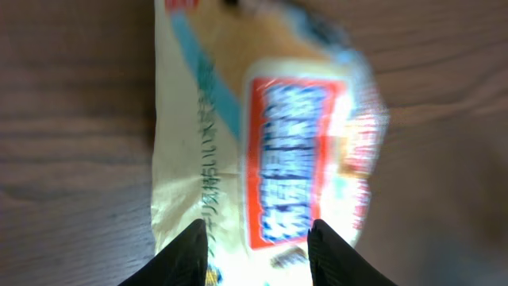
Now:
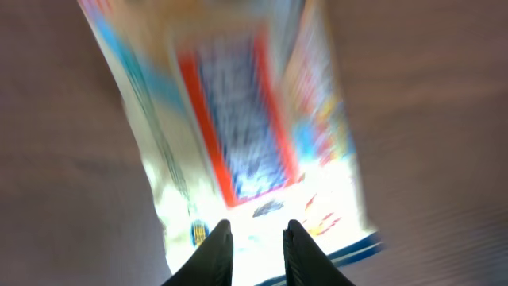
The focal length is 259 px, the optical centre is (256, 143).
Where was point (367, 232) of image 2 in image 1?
hidden
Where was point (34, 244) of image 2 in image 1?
out of view
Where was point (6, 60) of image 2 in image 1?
out of view
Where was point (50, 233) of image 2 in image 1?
out of view
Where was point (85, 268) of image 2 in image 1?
out of view
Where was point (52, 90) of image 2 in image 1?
out of view
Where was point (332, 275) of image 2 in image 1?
on the gripper
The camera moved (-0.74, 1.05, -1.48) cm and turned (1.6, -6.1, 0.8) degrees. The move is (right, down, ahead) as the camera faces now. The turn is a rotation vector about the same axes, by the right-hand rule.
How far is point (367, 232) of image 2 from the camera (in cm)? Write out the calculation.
In image 1: hidden, so can't triangulate
Depth: about 20.3 cm
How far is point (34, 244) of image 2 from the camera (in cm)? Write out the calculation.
In image 1: out of view, so can't triangulate
Depth: about 16.1 cm
